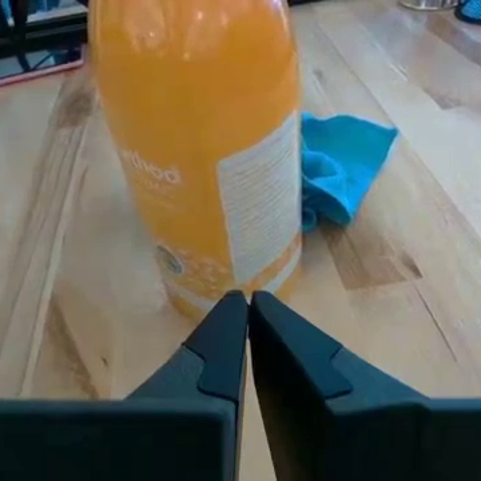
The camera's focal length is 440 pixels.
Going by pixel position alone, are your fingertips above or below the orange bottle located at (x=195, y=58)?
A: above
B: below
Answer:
B
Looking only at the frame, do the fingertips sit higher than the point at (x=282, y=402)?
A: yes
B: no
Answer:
A
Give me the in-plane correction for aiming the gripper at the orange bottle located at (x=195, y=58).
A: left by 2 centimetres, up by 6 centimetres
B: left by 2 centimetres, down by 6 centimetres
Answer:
A
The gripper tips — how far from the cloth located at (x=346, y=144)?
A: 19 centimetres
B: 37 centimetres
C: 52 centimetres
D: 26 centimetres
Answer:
D
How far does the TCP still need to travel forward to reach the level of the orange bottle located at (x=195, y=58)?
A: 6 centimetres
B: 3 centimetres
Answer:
A
